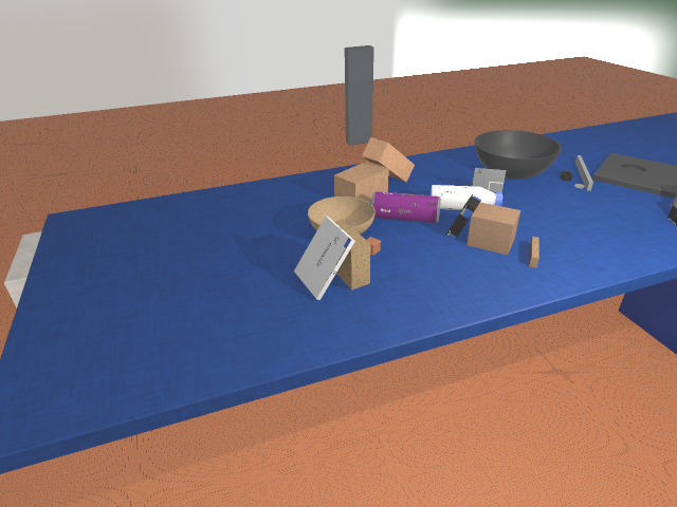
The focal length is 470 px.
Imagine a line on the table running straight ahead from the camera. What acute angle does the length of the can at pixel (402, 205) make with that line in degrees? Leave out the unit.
77
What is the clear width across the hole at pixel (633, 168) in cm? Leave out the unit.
5.3
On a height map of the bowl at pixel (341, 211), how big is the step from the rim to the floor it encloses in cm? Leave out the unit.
4.0
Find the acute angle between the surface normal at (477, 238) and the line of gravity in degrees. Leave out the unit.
90
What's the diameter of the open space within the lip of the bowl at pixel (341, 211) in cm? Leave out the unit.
12.6
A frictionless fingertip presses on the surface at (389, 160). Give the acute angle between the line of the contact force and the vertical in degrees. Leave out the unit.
89
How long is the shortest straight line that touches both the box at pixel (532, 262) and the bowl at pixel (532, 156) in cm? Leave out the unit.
24.8
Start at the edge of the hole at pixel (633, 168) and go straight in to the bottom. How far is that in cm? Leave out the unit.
0.7
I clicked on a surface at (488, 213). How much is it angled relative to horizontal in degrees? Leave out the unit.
1
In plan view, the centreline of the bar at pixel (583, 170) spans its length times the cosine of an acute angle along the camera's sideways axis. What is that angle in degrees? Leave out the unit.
76
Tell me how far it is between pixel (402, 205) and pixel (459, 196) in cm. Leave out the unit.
12.6
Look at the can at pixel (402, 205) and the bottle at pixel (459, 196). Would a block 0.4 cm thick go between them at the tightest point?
Yes
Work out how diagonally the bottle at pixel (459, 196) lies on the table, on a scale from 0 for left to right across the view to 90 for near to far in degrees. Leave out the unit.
8
